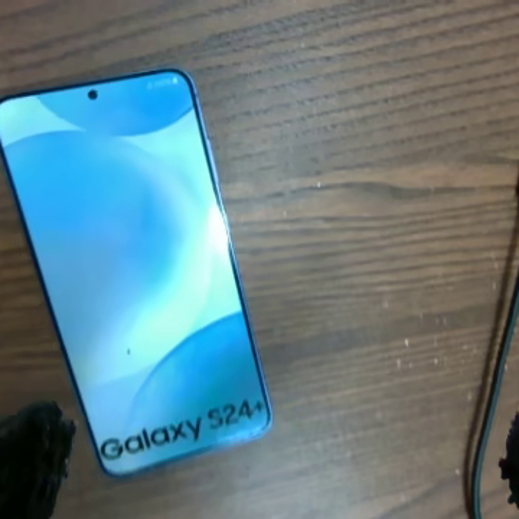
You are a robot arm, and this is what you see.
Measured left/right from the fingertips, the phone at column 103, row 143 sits seven centimetres to the left.
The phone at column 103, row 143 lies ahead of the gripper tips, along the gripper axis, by eleven centimetres.
